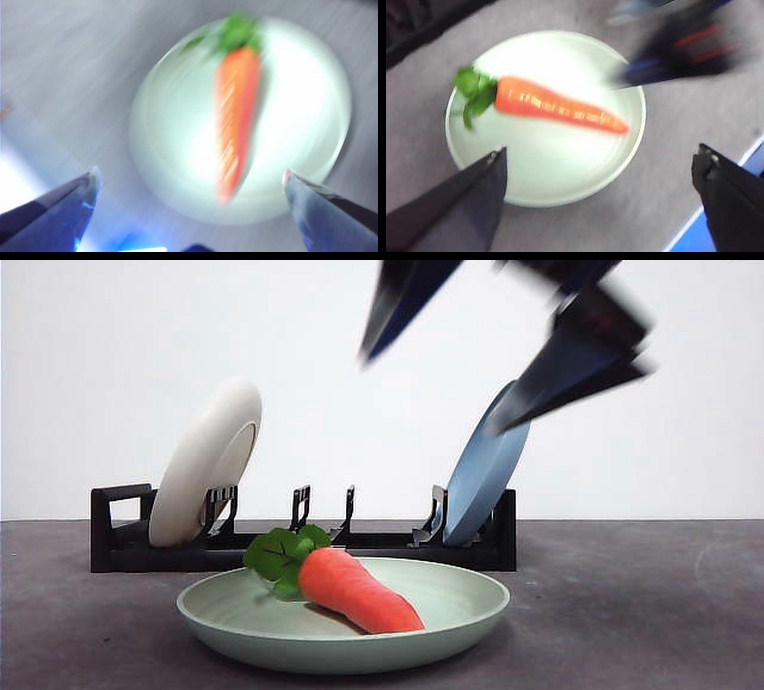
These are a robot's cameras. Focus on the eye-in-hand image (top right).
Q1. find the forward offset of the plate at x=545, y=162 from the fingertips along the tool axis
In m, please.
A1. 0.243 metres.

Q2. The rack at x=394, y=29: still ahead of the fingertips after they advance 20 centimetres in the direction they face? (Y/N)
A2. Y.

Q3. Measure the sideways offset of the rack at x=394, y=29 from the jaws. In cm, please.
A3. Left: 23.9 centimetres.

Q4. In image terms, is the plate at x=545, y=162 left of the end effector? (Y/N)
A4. Y.

